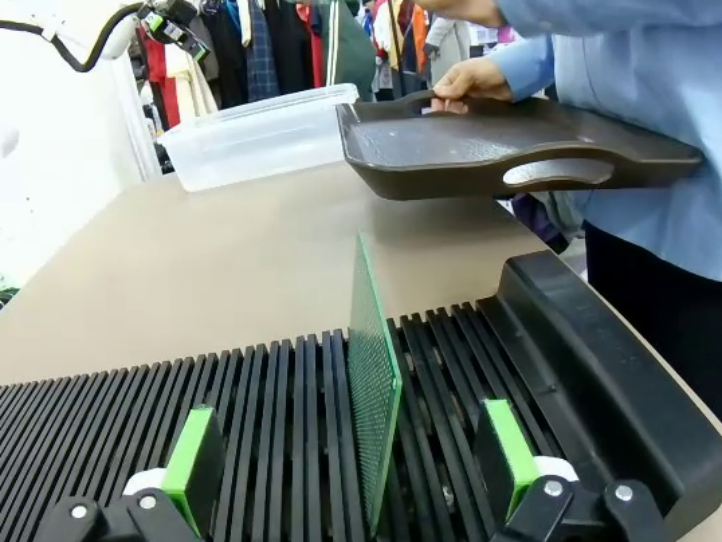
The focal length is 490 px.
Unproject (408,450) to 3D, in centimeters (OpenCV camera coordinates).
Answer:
(2.1, 7.7, 20.0)

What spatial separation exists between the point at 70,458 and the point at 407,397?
0.601ft

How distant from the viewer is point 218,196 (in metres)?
0.703

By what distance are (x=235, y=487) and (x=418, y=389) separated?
0.104 meters

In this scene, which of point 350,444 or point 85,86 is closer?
point 350,444

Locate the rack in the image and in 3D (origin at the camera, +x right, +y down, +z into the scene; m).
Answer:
(114, 429), at (-0.135, 0.087, 0.233)

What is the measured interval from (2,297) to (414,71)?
3.000 metres

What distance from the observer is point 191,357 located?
0.291m

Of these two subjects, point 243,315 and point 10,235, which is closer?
point 243,315

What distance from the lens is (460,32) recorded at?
2890 millimetres

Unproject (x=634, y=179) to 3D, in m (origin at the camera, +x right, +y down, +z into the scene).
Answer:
(0.211, -0.071, 0.330)

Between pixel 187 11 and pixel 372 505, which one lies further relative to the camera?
pixel 187 11

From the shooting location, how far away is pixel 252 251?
0.475 meters

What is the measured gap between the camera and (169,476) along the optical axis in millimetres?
103

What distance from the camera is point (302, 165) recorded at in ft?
2.458

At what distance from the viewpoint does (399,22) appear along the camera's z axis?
3319mm

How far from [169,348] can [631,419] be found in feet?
0.979

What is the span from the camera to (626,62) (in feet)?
1.300
